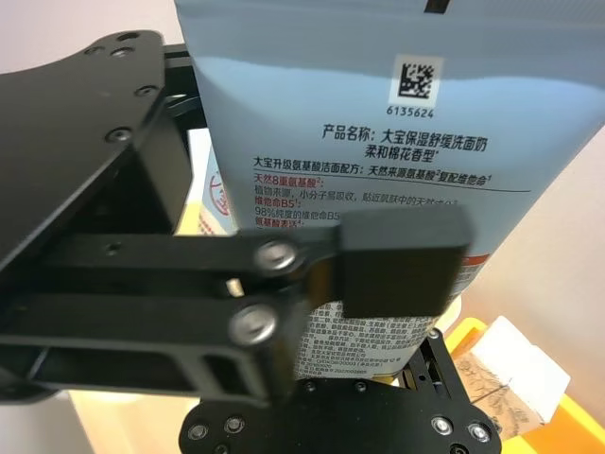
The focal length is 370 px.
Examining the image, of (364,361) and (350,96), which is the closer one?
(350,96)

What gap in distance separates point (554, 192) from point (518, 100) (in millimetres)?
302

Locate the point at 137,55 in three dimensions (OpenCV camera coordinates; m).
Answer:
(-0.040, -0.041, 0.089)

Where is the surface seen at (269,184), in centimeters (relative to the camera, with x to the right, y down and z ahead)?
(-0.7, -0.8, 7.4)

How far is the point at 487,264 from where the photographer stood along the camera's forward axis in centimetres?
37.3

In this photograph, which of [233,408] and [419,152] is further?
[233,408]

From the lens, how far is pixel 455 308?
37.5 cm

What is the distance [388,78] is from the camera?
0.195 feet

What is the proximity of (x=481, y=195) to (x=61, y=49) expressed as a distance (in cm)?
66.6

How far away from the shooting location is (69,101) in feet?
0.234

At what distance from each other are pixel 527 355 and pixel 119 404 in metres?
0.350

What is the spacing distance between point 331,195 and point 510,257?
33.9 cm

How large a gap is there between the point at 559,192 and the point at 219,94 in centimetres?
33.0

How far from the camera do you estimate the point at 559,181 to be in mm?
302

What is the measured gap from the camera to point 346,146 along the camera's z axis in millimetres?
67

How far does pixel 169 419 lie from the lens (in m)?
0.309

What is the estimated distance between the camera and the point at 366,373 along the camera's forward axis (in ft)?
0.392

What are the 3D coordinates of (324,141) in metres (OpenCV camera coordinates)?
(0.004, -0.015, 0.067)

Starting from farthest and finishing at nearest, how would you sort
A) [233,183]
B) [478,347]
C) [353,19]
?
[478,347] > [233,183] > [353,19]

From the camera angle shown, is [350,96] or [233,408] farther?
[233,408]

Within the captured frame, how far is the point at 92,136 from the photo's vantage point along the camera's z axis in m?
0.064

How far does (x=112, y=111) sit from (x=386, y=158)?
0.052 meters

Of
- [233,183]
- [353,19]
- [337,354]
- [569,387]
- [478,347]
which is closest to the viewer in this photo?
[353,19]
